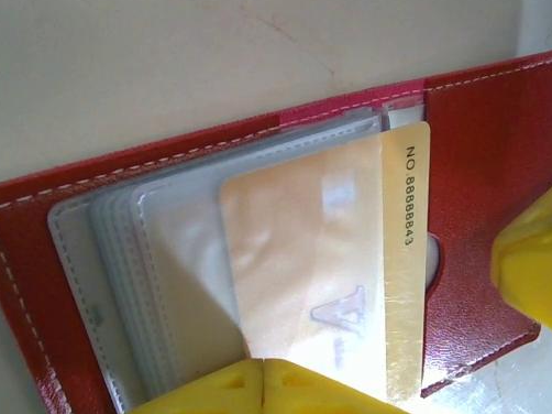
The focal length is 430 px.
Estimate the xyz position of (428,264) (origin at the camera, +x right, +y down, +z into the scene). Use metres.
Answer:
(0.045, 0.017, 0.129)

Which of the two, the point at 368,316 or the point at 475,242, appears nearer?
the point at 368,316

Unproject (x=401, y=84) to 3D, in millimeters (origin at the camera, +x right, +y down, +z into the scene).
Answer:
(30, -29, 106)

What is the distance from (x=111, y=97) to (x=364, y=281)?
68 millimetres

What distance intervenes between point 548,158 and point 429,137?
0.063 m

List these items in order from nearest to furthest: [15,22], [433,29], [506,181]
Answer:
[15,22] → [433,29] → [506,181]

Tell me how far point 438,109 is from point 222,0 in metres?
0.062

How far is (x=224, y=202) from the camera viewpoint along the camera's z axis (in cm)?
7.9

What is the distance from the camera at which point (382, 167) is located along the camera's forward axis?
0.097 m

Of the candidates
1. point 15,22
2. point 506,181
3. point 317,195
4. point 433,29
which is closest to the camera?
point 15,22

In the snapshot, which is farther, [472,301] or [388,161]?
[472,301]

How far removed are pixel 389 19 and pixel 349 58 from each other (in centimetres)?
1.5

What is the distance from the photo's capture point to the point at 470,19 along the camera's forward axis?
11.7cm

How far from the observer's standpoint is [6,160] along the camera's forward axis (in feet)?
0.222

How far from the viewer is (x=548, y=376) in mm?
216

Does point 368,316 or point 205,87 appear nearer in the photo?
point 205,87

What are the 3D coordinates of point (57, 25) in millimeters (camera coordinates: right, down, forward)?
(-34, -28, 67)

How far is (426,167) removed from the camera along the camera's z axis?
0.107 meters

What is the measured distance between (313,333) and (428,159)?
50 millimetres

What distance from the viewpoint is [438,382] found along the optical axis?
0.499 feet

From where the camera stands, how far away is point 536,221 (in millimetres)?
116

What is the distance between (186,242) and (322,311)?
3.9 cm

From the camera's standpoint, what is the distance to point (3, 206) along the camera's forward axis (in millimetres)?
67
